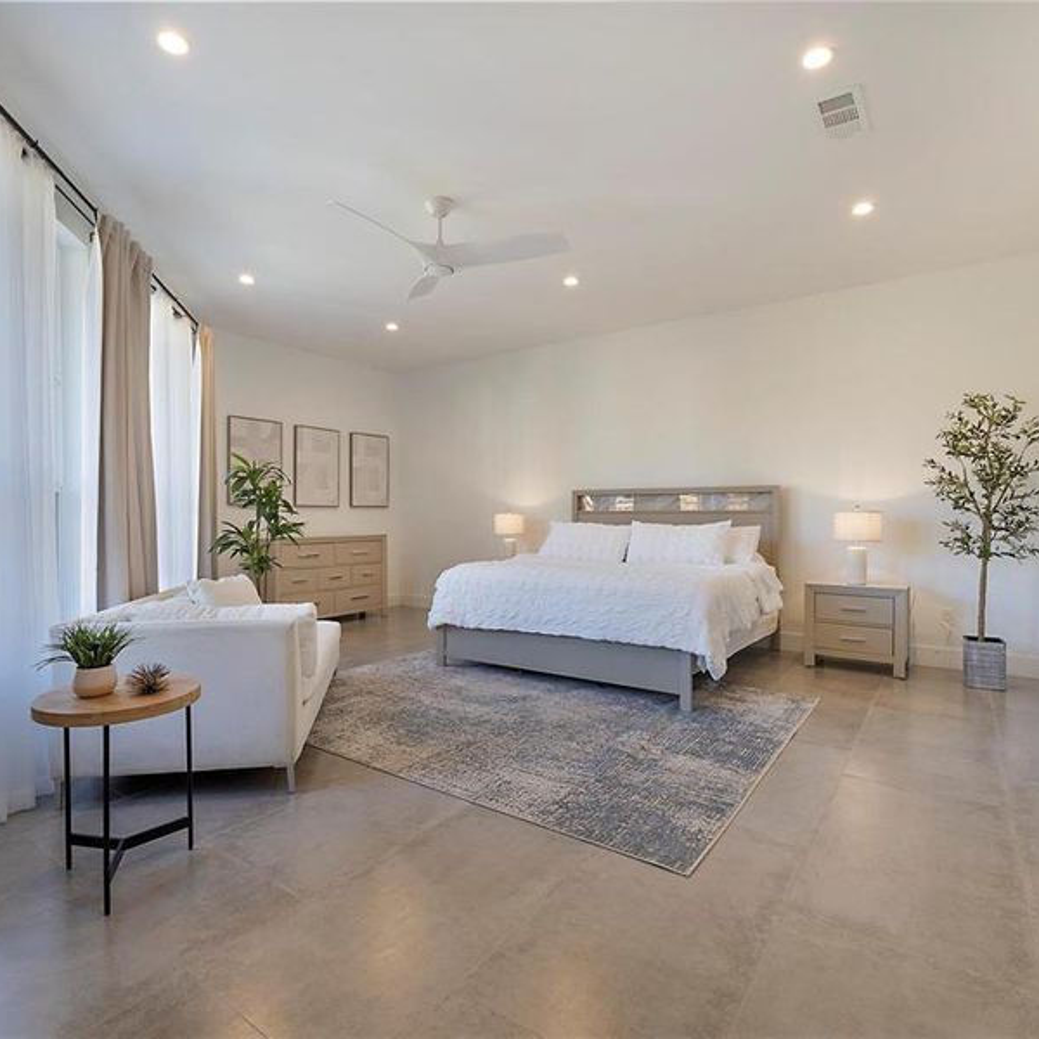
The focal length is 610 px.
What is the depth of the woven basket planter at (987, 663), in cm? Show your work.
Edge pixels: (984, 636), (984, 689)
True size ≈ 36.4 cm
Apparent size = 689 − 636 = 53 px
Distance from the camera = focal length × true size ÷ apparent size = 610 × 36.4 ÷ 53 = 418.9 cm
